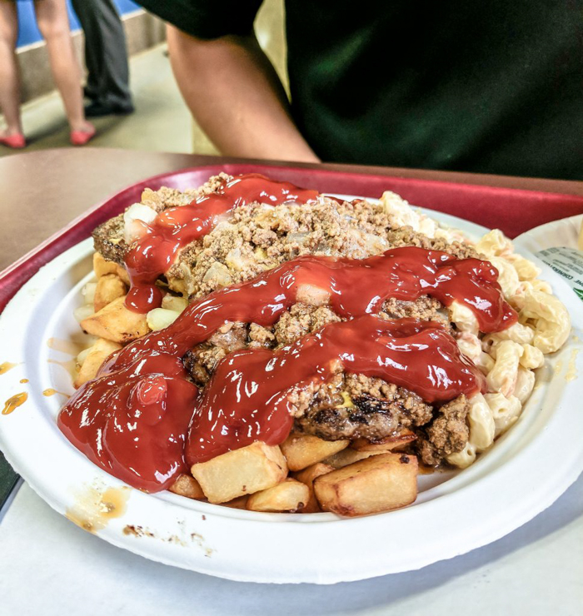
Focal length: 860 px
<question>Given pixel (186, 372) and pixel (398, 216), return the one closer to the camera.</question>
<answer>Pixel (186, 372).</answer>
<question>What's the depth to the fried potato chunk @ (369, 485) (cm)? Roughly is fine. Don't use digits.</question>
<answer>Thirty-one centimetres.</answer>
<question>Give the depth of pixel (424, 469) relative to the camera. Use cm. Roughly is fine. Don't use digits.</question>
<answer>Thirty-three centimetres.</answer>
<question>How far into the scene is pixel (221, 430), counting from the camera (cm)? Roughly is fine. Don't use digits.</question>
<answer>Thirty-two centimetres.</answer>
<question>What is the true 3D distance from the fried potato chunk @ (369, 485) to pixel (424, 469) (cm)? Roughly is fine. Don't use digits.</question>
<answer>Four centimetres.</answer>
